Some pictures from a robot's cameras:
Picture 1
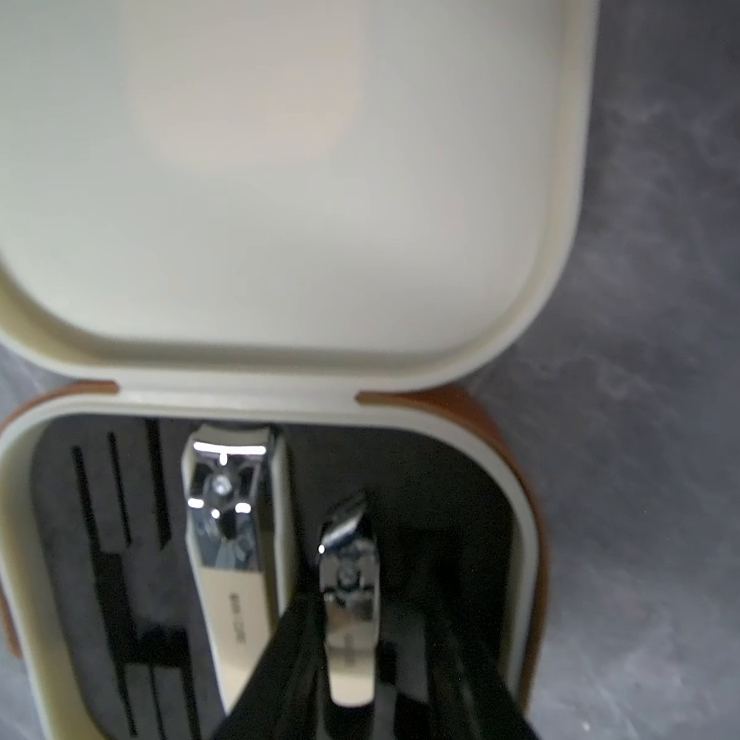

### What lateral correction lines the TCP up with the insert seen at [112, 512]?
I'd say 5.0 cm left.

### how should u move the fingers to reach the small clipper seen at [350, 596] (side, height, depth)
Move 0.1 cm left, 1.0 cm up and 0.6 cm back.

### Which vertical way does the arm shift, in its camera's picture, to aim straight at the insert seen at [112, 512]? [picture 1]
Should be up.

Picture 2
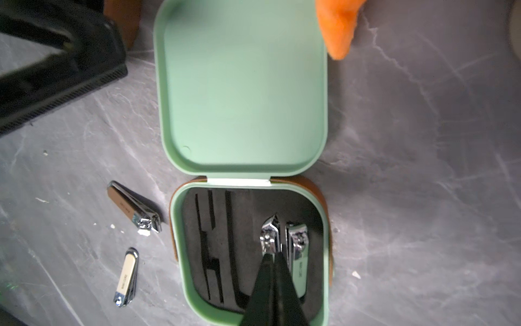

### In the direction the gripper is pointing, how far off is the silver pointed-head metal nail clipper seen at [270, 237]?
Close to 2.4 cm.

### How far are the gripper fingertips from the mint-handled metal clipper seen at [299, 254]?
The gap is 3.3 cm.

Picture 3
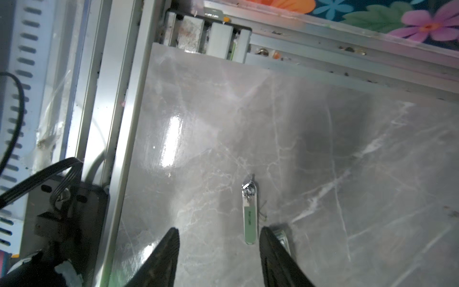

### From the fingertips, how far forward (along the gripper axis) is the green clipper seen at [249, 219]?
4.3 cm.

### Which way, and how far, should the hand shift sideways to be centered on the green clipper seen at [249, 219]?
It comes to 2.6 cm right.

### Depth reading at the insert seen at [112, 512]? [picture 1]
I'd say 8.5 cm.

